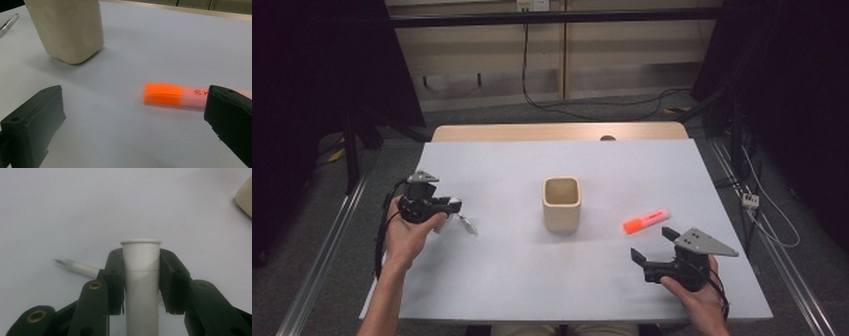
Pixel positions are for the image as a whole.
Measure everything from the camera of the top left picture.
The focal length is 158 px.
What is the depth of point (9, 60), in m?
0.269
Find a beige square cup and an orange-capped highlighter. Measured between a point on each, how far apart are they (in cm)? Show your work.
Beige square cup: at (65, 27), depth ≈ 19.7 cm
Orange-capped highlighter: at (163, 94), depth ≈ 17.1 cm
Offset in the image plane ≈ 14.2 cm
Depth offset = 19.7 - 17.1 = 2.6 cm
Distance = √(offset in the image plane² + depth offset²) = √(14.2² + 2.6²) = 14.4 cm
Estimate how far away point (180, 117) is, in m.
0.163
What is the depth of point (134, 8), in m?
0.427
